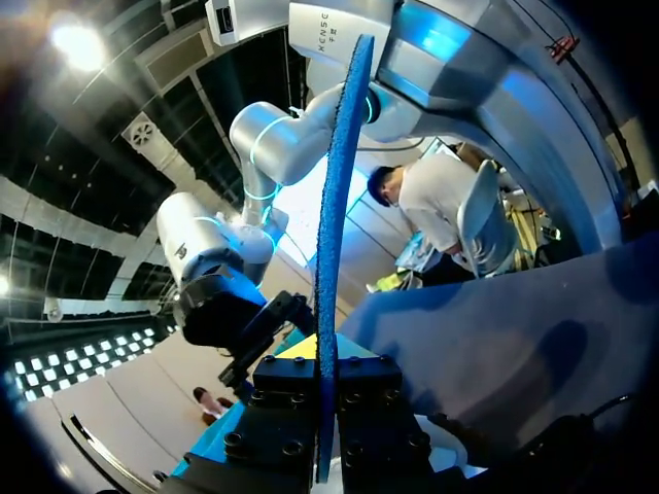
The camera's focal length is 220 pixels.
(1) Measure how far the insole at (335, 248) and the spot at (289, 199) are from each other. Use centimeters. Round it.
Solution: 199 centimeters
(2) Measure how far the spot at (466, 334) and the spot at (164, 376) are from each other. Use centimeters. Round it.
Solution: 274 centimeters
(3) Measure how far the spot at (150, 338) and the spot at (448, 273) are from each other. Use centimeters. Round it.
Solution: 689 centimeters
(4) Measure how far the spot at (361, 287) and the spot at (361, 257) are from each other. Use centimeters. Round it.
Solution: 32 centimeters
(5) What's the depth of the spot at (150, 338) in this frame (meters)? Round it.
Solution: 4.26 meters
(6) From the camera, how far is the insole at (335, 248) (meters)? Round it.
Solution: 0.07 meters
